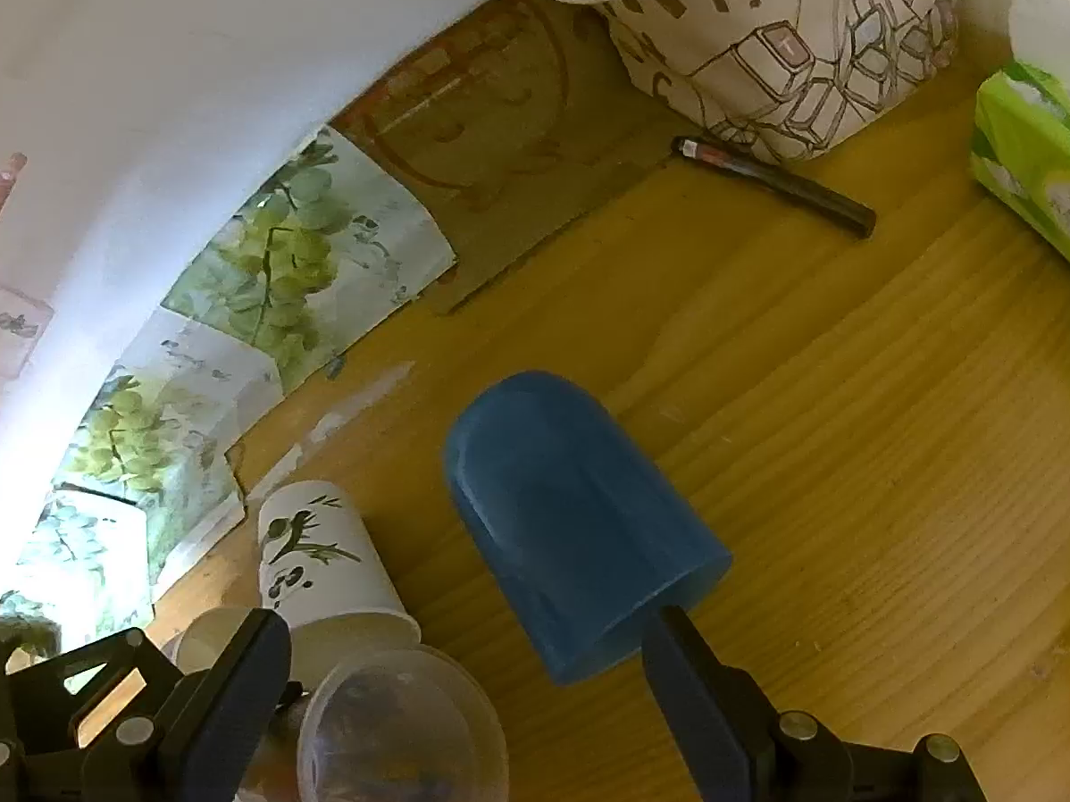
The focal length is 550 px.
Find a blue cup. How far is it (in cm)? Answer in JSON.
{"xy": [586, 536], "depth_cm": 15.9}
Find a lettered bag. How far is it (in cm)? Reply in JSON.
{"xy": [774, 39], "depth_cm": 14.4}
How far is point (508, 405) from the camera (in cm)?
19.3
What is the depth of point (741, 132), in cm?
20.9
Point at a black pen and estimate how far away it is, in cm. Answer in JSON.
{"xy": [840, 209], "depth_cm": 18.1}
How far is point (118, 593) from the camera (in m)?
0.449
